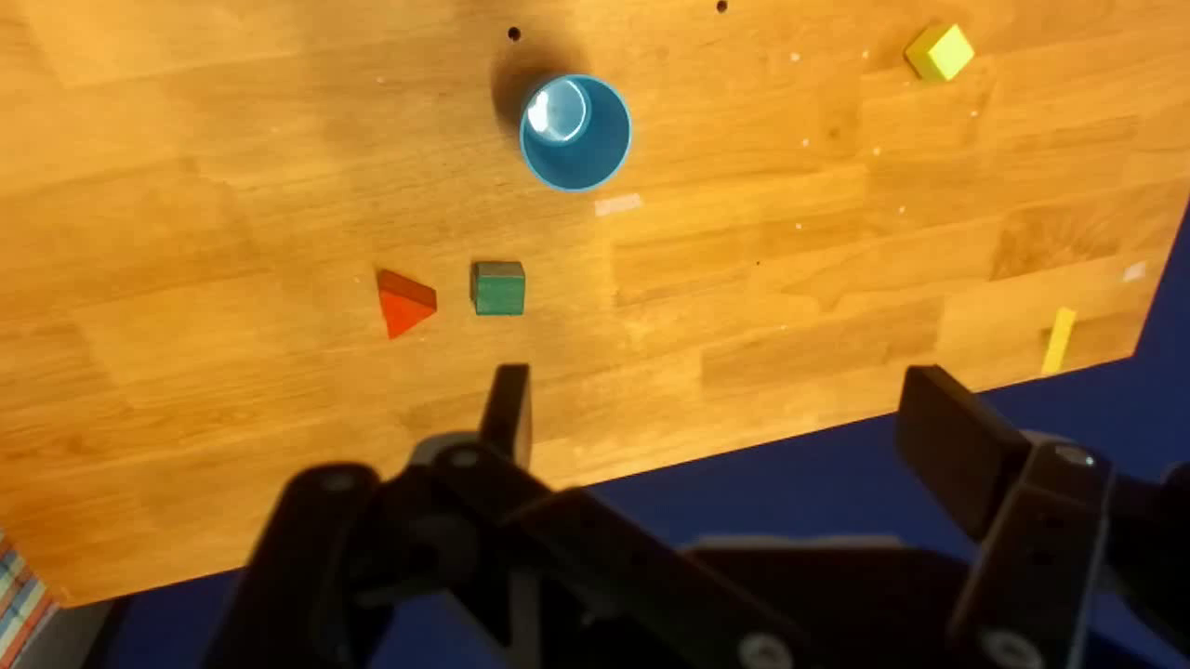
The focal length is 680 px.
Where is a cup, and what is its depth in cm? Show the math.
Pixel: (576, 122)
Endpoints: (575, 74), (575, 191)
Apparent span = 191 - 74 = 117 px
True span ≈ 8.8 cm
Distance from the camera = focal length · true span / apparent span = 680 · 8.8 / 117 = 51.1 cm
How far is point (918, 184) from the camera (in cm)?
61.6
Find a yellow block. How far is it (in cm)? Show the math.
Pixel: (1064, 321)
Endpoints: (1048, 373), (1068, 308)
Apparent span = √((1068 - 1048)² + (373 - 308)²) = 68 px
True span ≈ 7.8 cm
Distance from the camera = focal length · true span / apparent span = 680 · 7.8 / 68 = 78.0 cm
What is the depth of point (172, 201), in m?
0.49
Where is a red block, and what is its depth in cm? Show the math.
Pixel: (406, 298)
Endpoints: (381, 305), (435, 298)
Apparent span = √((435 - 381)² + (305 - 298)²) = 54 px
True span ≈ 4.2 cm
Distance from the camera = focal length · true span / apparent span = 680 · 4.2 / 54 = 52.9 cm
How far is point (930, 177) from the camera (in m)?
0.61
